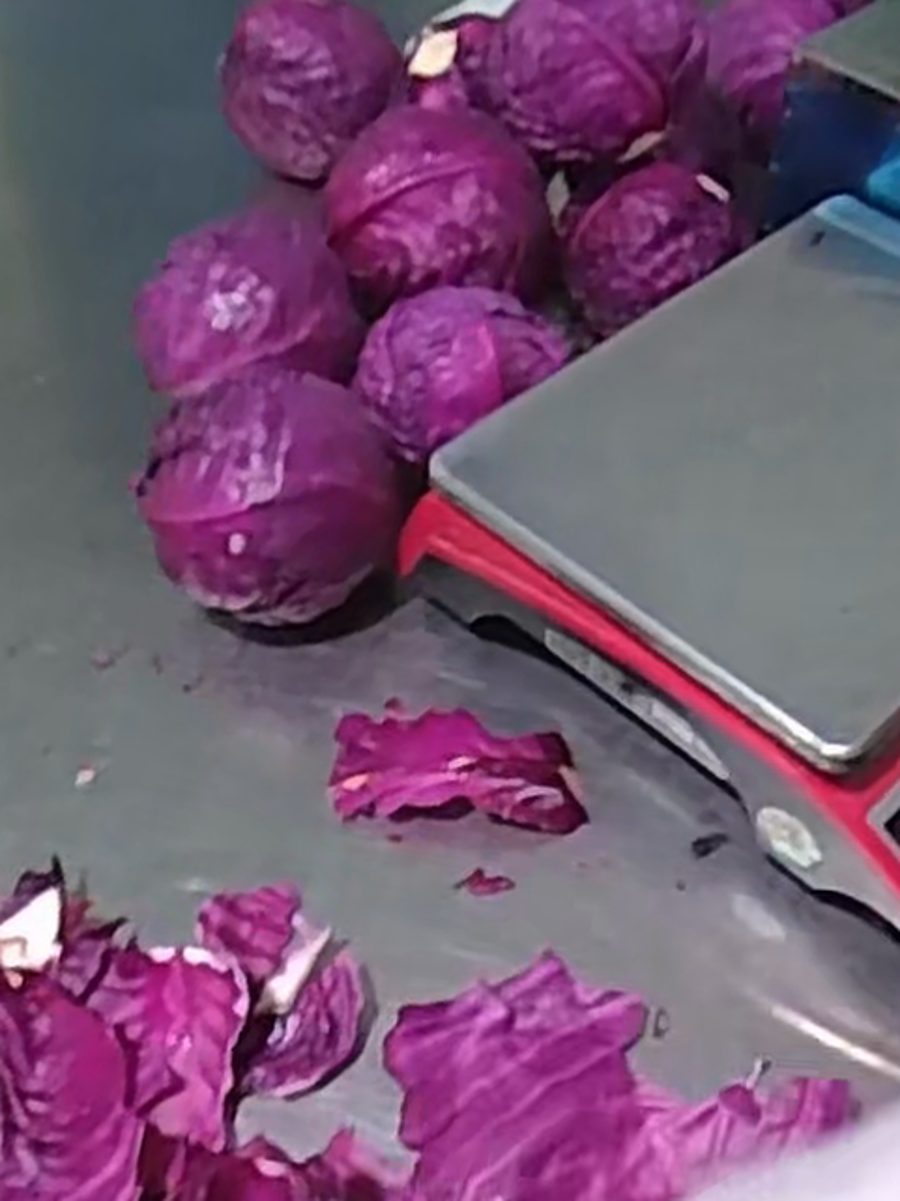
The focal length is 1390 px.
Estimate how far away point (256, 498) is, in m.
0.591
